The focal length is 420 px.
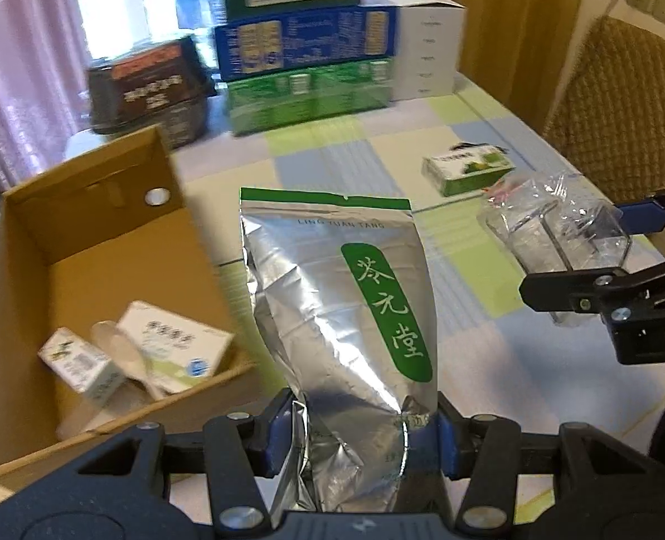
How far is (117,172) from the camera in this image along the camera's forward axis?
0.428 m

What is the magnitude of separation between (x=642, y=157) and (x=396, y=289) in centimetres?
97.9

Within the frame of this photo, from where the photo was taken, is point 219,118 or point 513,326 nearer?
point 513,326

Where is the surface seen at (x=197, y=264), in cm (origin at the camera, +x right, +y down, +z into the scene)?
(-15.1, -0.7, 44.9)

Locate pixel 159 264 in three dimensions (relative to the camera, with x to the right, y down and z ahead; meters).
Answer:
(-0.200, -0.008, 0.452)

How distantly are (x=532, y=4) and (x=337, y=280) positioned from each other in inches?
41.35

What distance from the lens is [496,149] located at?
1.785 ft

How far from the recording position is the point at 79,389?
11.25 inches

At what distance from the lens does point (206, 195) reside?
20.99 inches

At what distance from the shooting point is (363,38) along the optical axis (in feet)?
1.840

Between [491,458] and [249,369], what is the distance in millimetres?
178

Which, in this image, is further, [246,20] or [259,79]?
[259,79]

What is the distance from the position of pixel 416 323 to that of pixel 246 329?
28.9 centimetres

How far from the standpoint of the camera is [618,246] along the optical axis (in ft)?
0.600

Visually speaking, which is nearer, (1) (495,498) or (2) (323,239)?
(1) (495,498)

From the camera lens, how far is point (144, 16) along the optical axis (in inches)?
51.68

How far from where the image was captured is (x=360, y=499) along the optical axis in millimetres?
110

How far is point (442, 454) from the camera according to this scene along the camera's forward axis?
103mm

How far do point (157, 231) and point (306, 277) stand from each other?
1.345 ft

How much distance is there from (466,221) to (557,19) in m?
0.831

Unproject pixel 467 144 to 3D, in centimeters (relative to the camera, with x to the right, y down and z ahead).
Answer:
(19.8, -19.0, 57.8)

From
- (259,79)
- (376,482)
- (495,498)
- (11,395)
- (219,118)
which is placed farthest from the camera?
(219,118)

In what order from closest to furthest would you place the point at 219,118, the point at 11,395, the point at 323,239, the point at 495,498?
the point at 495,498
the point at 323,239
the point at 11,395
the point at 219,118
